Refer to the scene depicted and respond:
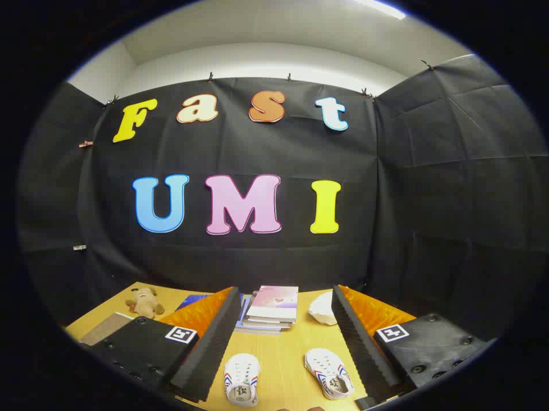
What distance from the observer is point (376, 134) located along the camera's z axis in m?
0.96

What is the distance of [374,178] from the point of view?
950 millimetres

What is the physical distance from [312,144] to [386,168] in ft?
1.47

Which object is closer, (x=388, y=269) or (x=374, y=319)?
(x=374, y=319)

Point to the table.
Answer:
(285, 365)

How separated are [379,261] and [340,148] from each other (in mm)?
763

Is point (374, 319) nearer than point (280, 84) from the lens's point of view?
Yes

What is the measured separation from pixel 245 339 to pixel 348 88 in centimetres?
162.7

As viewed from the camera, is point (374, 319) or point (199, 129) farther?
point (199, 129)

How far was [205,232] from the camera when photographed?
2.822 ft

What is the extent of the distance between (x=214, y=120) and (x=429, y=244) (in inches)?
49.31

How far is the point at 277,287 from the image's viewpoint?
682mm

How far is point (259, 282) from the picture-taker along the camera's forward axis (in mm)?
881

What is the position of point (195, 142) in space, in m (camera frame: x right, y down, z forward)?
(-0.411, -0.373, 0.857)

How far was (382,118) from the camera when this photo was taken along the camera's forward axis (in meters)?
0.89

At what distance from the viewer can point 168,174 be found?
0.84 metres

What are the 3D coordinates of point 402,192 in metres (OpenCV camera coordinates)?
(0.642, -0.086, 0.785)

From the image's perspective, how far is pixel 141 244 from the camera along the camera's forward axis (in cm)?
82.7
